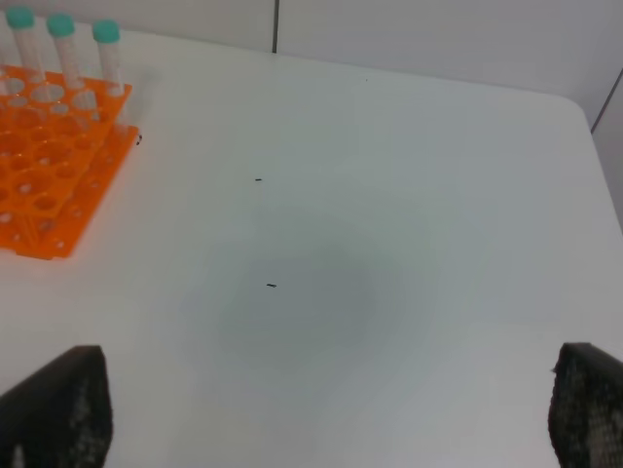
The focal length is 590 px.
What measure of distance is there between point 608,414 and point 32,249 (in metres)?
0.457

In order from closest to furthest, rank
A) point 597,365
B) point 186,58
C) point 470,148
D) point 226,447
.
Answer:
1. point 597,365
2. point 226,447
3. point 470,148
4. point 186,58

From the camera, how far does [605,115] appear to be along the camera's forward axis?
0.711 meters

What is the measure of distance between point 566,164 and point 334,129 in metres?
0.242

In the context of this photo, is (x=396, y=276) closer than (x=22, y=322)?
No

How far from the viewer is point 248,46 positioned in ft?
2.324

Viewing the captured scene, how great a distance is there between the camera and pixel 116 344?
428mm

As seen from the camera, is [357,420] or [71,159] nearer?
[357,420]

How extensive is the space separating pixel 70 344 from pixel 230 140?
0.255m

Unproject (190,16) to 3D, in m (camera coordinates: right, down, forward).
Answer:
(-0.143, -0.253, 0.691)

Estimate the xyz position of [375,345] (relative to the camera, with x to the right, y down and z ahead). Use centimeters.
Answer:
(4.7, 8.4, 44.8)

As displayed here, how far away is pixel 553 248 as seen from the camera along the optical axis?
0.535 m

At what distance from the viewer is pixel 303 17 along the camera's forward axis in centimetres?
67.4

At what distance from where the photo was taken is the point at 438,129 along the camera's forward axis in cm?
63.8

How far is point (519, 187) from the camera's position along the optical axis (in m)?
0.585

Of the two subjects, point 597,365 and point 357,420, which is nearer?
point 597,365

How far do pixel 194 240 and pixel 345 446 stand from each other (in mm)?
211

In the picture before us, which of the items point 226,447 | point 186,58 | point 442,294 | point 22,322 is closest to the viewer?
point 226,447

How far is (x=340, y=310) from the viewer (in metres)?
0.466

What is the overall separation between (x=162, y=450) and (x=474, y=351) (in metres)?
0.236

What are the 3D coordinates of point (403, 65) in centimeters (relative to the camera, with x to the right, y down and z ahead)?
(10.6, -19.9, 70.3)

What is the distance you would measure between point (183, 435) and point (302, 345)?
10.5cm

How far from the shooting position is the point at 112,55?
1.638 feet
